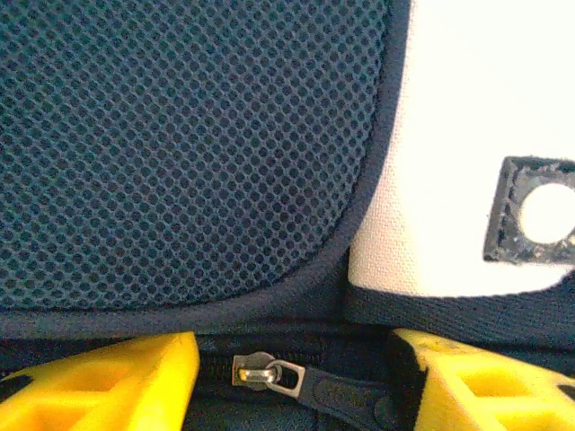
How far off is the metal zipper slider at (259, 372) from whoever took this picture (millimeters)? Answer in a sentence.
Answer:
I'd estimate 89 millimeters.
Where along the depth axis is point (121, 66), counting from the camera (millimeters)? Tell me briefly.
Answer:
Looks like 73 millimeters.
Estimate the real-world distance between the metal zipper slider at (259, 372) and point (48, 167). (Unit: millimeters) Tell me briefly.
Answer:
Just about 67 millimeters.
point (76, 300) further than 41 millimeters from cam
Answer:
Yes
So how far is point (282, 160) from point (79, 206) (millimeters)? Answer in a sentence.
Answer:
That's roughly 43 millimeters.
What's the distance from my viewpoint to point (229, 44) (millimeters)? Answer in a sentence.
Answer:
It's about 75 millimeters away.
What's the distance to point (504, 185) from the camera position (millimeters)? Tell me briefly.
Answer:
Around 80 millimeters.
How far into the scene is point (282, 160), counting from the camera (millimeters)? Tell me briefly.
Answer:
Looks like 76 millimeters.
